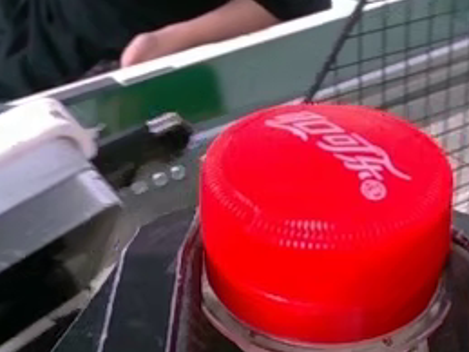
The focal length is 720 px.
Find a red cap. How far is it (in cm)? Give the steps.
Pixel: (323, 216)
Edge pixels: (203, 223), (451, 223)
Size in the image = 451 − 203 = 248 px
True size ≈ 2.7 cm
Depth = focal length × true size / size in the image = 720 × 2.7 / 248 = 7.8 cm
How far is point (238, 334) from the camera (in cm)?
8.0
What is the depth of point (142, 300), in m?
0.071
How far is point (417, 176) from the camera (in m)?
0.079
